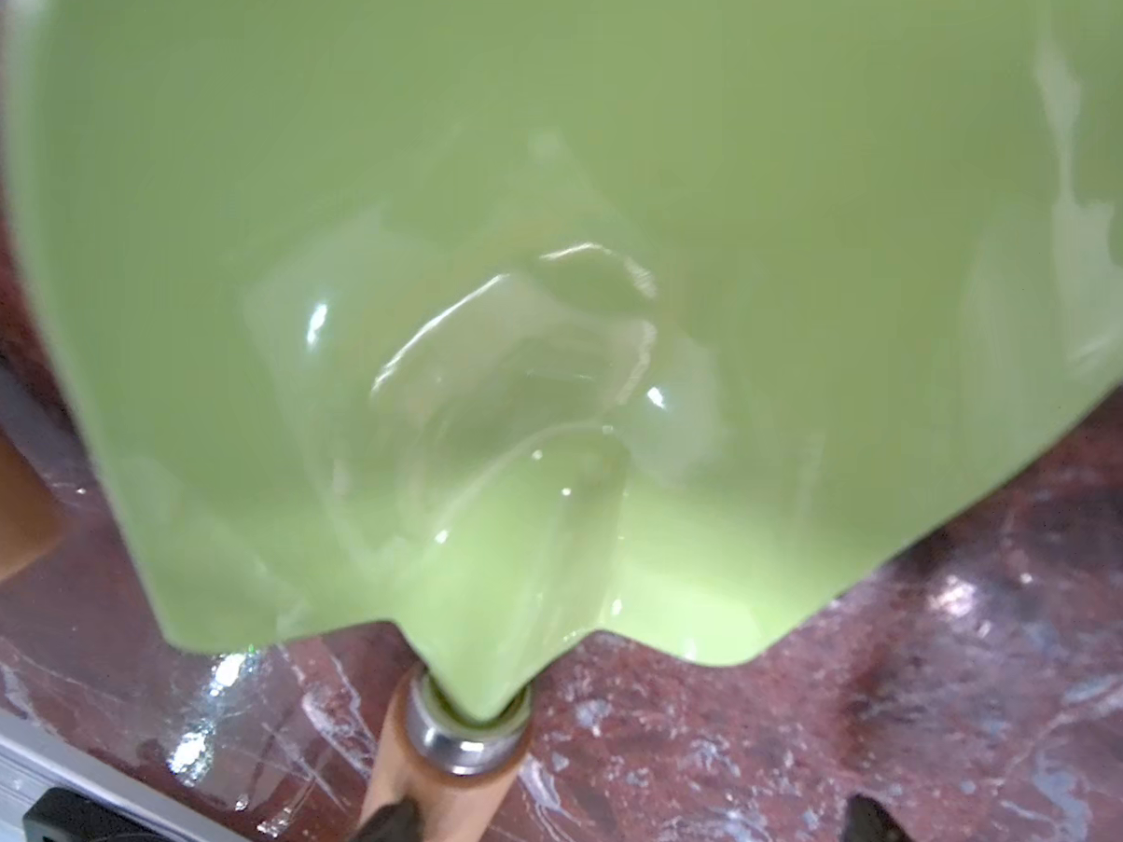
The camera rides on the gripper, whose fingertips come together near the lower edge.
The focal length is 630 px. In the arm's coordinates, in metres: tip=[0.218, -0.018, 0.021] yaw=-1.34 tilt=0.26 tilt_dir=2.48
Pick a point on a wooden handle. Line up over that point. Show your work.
Wooden handle: at (450, 792)
Spot straight below the gripper: (649, 730)
Offset right in the picture ≈ -0.027 m
Offset up in the picture ≈ 0.005 m, after correcting for the viewing angle (in raw pixels, the point is below the landing spot)
Picture right, in the arm's axes = (cos(yaw), sin(yaw)) = (cos(-1.34), sin(-1.34)) = (0.229, -0.973)
Picture up, in the arm's axes = (-sin(yaw), cos(yaw)) = (0.973, 0.229)
Move = offset right * picture right + offset up * picture up = -0.027 * (0.229, -0.973) + 0.005 * (0.973, 0.229) = (-0.001, 0.027) m
Goal = tip + move = (0.218, -0.018) + (-0.001, 0.027) = (0.217, 0.009) m
Distance to move = sqrt((-0.001)^2 + 0.027^2) = 0.027 m
Lined up already (within 0.02 m)? 0.027 >= 0.02, so no
